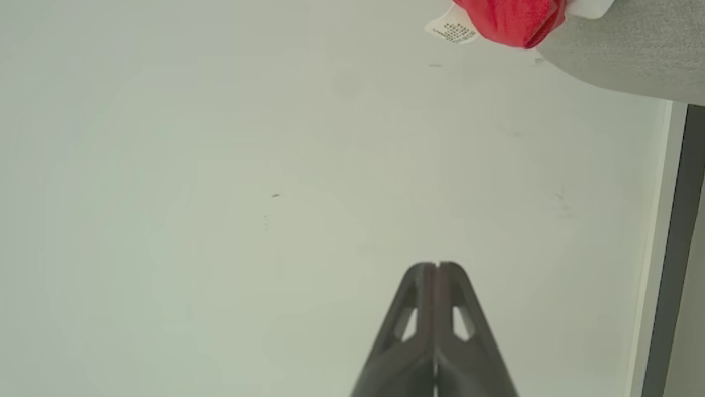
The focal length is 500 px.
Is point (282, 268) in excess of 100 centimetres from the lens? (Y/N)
N
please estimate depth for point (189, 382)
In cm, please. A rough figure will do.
77 centimetres
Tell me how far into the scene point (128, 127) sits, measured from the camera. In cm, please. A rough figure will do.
67 centimetres
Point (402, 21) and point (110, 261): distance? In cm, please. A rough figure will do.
50 centimetres
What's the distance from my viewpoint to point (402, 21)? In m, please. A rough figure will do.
0.61 metres
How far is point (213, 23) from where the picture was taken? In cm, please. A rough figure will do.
62 centimetres
